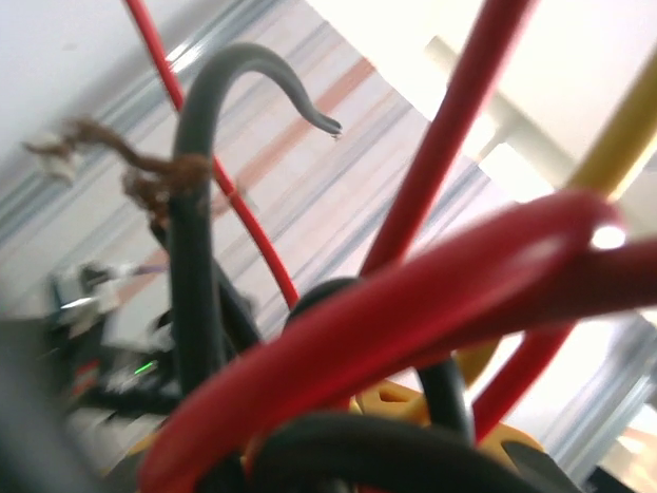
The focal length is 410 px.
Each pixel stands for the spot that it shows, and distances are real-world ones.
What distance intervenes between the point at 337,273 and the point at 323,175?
7.35 inches

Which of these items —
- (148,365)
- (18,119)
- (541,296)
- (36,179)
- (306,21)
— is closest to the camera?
(541,296)

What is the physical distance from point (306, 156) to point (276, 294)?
0.862 feet

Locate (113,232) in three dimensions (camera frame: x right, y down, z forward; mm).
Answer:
(-391, -25, 740)

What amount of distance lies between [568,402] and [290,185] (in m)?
0.70

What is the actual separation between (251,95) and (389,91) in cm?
26.9

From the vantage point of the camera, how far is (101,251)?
2.405 ft

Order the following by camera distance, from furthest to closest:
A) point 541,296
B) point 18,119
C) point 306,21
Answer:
point 306,21 > point 18,119 > point 541,296

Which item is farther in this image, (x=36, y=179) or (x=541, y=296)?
(x=36, y=179)

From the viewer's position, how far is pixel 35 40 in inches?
23.67

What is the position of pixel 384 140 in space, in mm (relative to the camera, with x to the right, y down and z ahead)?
(108, -203, 793)

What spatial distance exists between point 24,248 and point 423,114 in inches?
30.65

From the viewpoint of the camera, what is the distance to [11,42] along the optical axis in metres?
0.58

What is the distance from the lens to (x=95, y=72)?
72.8 centimetres

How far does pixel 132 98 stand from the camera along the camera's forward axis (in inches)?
30.00

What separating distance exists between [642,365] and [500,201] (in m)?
0.46

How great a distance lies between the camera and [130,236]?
2.433ft

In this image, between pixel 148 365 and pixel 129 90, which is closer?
pixel 148 365

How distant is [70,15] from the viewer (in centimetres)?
61.5

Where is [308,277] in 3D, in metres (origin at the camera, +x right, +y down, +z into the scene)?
(-0.036, 0.056, 0.751)

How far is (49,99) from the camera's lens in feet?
2.28

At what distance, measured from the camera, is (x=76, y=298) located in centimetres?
34.4

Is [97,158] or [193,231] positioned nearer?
[193,231]
